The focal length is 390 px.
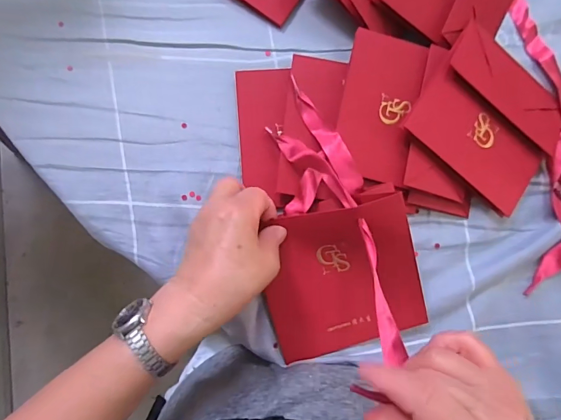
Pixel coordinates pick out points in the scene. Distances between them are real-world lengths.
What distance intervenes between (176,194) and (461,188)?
0.912 feet

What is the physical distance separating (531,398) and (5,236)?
1.321 m

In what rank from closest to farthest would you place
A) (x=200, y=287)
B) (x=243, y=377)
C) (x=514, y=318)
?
(x=200, y=287)
(x=243, y=377)
(x=514, y=318)

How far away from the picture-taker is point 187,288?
0.915 ft

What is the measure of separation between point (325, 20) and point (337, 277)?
0.872 feet

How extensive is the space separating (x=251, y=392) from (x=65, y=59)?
0.370m

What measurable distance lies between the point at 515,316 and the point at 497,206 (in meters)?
0.112

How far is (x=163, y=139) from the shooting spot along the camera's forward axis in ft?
1.252

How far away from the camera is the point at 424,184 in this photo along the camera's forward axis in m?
0.375

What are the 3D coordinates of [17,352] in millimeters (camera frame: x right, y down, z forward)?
(-777, 423, 1103)

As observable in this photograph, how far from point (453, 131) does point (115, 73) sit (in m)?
0.338

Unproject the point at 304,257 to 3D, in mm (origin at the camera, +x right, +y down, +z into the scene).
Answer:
(22, 45, 365)

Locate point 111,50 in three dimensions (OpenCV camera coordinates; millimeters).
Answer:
(-174, -164, 389)

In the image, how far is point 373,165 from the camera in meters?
0.367

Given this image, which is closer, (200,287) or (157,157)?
(200,287)

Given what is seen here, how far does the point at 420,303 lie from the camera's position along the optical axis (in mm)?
367

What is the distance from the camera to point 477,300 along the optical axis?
39.5cm

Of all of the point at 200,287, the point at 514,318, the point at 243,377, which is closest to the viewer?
the point at 200,287

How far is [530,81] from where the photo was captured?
40.3cm

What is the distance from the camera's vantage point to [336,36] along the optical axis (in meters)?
0.410

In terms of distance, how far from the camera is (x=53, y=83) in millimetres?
376

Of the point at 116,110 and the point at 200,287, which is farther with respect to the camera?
the point at 116,110

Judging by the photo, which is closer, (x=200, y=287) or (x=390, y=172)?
(x=200, y=287)
